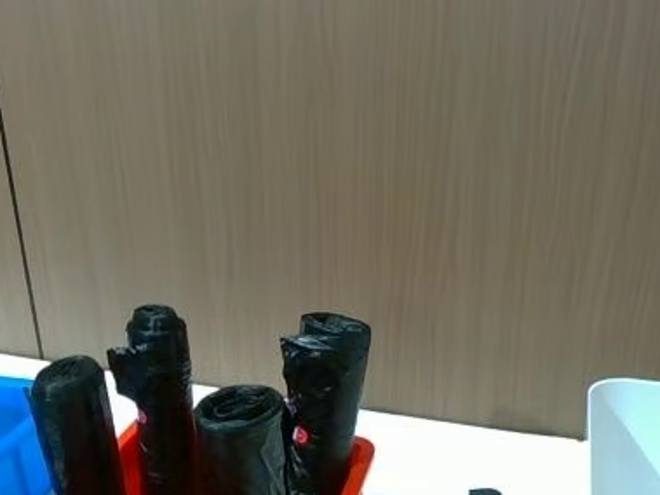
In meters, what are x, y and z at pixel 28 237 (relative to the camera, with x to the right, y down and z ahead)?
(-0.313, -0.010, 0.706)

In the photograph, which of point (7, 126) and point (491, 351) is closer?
point (491, 351)

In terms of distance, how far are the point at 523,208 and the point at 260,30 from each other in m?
0.259

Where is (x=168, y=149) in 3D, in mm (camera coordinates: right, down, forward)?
(-149, -89, 634)

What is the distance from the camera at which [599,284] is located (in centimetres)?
55.9

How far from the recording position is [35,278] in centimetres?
71.9

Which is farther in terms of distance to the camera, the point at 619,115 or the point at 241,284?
the point at 241,284

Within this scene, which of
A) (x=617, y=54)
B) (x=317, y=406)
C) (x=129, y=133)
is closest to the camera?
(x=317, y=406)

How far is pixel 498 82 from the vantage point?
1.763ft

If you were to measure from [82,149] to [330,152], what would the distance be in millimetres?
246

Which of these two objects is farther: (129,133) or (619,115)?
(129,133)

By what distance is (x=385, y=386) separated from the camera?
2.103 feet

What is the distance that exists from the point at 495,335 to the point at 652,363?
128mm

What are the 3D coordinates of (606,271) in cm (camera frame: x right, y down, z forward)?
(22.2, 2.0, 55.4)

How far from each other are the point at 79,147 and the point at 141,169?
6.9 centimetres

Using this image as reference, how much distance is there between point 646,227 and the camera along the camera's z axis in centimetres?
53.6

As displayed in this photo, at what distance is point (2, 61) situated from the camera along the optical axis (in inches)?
25.89

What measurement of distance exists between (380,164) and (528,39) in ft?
0.482

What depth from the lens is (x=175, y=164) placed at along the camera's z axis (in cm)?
63.6

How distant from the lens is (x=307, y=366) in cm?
42.0

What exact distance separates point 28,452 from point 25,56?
14.65 inches

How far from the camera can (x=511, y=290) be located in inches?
22.86

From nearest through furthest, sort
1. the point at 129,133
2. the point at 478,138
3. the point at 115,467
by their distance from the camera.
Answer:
the point at 115,467 < the point at 478,138 < the point at 129,133
